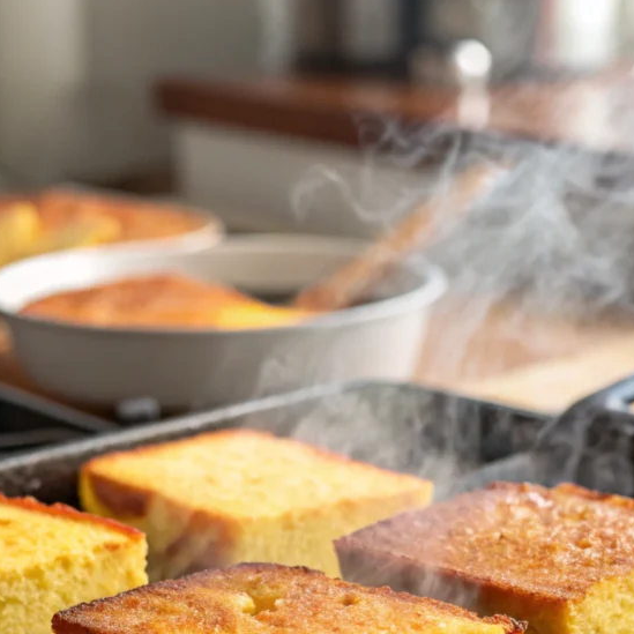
Q: If I'm looking through this camera, how far away is the white ceramic bowl @ <214, 349>, in centimeters? Round it. Return JSON.
A: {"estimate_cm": 82}
Q: Does the surface at <311, 474> lie farther from the camera than the surface at <397, 315>? Return JSON.
A: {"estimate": false}
Q: Give the depth of the surface at <112, 308> relative to the camera. (in centimeters) Round it. Return JSON.
A: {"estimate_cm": 87}
Q: Is the surface at <274, 484> less than 30 cm out from the lens? Return JSON.
A: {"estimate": false}
